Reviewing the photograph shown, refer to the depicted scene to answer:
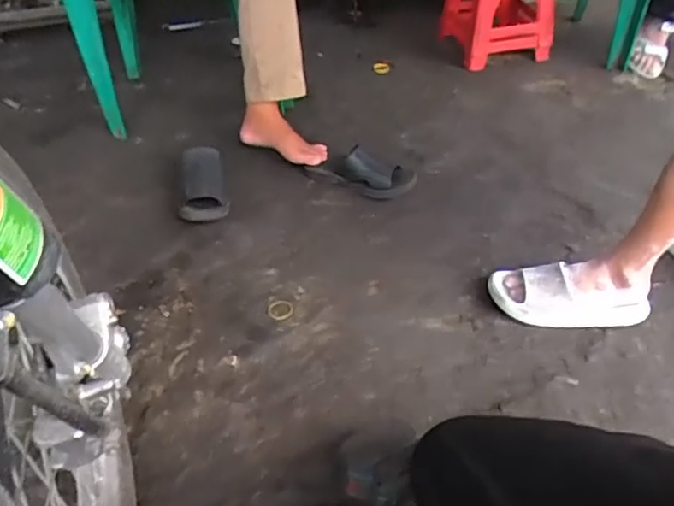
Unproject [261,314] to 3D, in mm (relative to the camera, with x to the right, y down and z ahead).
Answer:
(-133, 108, 1074)

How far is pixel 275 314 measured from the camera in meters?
1.08

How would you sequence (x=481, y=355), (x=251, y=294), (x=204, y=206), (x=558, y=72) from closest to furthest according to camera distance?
(x=481, y=355) → (x=251, y=294) → (x=204, y=206) → (x=558, y=72)

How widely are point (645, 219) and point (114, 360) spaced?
0.78 meters

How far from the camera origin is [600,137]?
1569 mm

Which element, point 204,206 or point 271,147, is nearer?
point 204,206

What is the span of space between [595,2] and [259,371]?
1.80 meters

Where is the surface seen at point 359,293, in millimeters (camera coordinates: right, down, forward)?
(42, 75, 1118)

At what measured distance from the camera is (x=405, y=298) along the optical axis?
1118 millimetres

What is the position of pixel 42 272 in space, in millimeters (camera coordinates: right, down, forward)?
(-191, 12, 394)

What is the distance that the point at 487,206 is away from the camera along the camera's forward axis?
52.21 inches

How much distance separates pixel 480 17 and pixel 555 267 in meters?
0.96

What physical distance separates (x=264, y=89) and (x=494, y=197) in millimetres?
568

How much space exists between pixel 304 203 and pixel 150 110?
52.7 centimetres

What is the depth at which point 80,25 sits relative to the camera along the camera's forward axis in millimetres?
1365

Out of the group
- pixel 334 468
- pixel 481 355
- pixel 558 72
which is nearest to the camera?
pixel 334 468

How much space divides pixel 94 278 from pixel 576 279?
0.87 meters

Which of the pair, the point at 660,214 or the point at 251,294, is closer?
the point at 660,214

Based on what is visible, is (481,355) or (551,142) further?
(551,142)

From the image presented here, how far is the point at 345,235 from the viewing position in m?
1.25

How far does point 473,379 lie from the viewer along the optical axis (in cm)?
96.8

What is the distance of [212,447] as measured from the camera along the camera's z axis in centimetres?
88.8

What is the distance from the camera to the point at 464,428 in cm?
66.4
